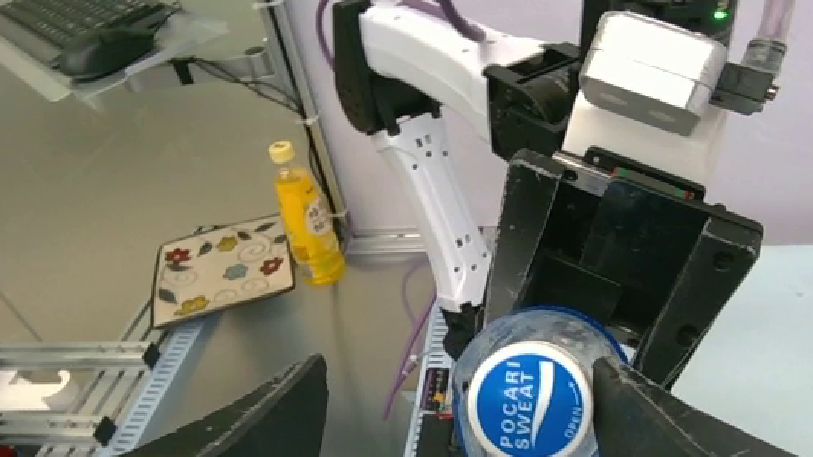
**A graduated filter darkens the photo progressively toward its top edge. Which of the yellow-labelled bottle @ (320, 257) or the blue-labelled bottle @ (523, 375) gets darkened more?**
The yellow-labelled bottle.

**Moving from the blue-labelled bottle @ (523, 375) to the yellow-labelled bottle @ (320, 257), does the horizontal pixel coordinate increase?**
No.

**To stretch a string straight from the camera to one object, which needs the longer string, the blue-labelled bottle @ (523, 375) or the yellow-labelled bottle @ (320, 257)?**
The yellow-labelled bottle.

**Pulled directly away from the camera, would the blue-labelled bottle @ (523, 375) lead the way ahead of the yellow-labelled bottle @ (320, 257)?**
No.

